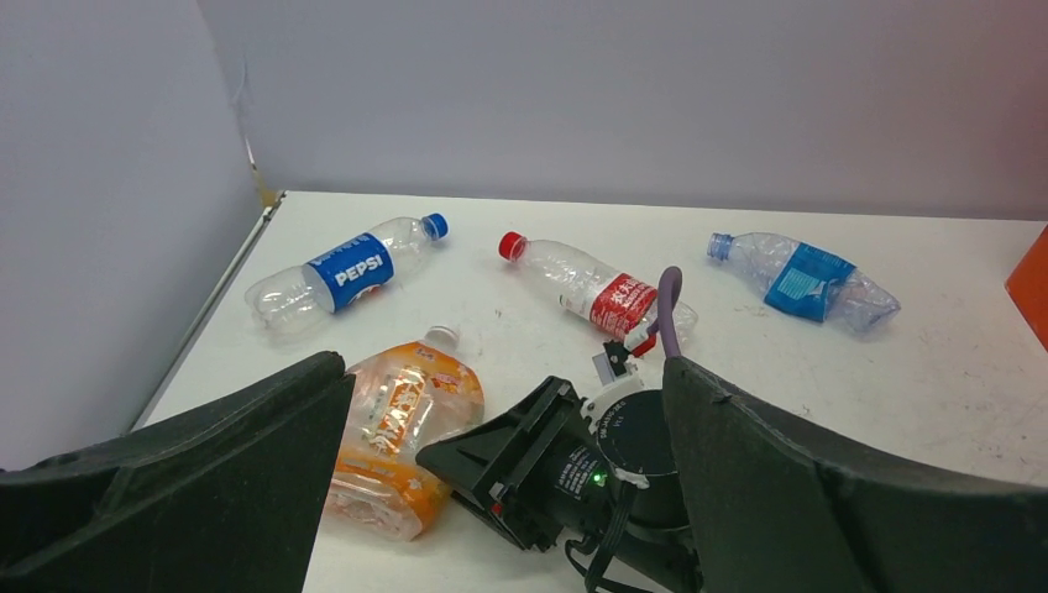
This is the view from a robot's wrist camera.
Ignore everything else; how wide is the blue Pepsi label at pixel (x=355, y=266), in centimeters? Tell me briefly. It measures about 7.1 cm.
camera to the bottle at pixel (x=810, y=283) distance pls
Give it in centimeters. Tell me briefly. Estimated at 58.7 cm.
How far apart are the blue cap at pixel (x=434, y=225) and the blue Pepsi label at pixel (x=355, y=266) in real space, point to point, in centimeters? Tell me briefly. Close to 12.0 cm.
